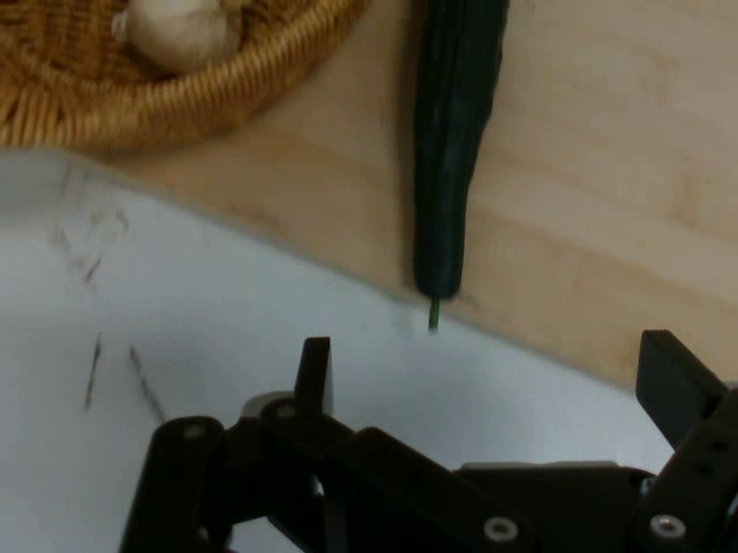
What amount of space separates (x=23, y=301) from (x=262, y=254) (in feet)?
0.34

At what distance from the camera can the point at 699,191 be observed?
1.001 feet

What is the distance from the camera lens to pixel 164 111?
23.9 centimetres

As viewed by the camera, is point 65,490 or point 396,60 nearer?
point 65,490

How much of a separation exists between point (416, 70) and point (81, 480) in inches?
8.95

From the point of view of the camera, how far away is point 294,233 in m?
0.30

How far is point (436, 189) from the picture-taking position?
285mm

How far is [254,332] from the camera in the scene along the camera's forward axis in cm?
29.5

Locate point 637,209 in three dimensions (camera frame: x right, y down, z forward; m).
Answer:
(0.116, -0.029, 0.304)

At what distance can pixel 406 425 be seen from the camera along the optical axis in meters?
0.28

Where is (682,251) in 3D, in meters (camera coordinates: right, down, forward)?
(0.133, -0.010, 0.299)

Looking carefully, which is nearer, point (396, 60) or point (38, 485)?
point (38, 485)

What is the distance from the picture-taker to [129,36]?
0.29m

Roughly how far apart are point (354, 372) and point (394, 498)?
188 millimetres

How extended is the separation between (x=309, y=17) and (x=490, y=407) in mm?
165

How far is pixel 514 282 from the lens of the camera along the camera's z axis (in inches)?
11.70

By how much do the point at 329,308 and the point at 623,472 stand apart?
0.19 m

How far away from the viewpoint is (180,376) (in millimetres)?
291

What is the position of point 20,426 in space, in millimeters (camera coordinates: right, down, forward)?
(-143, 62, 288)

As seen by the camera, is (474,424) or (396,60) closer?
(474,424)
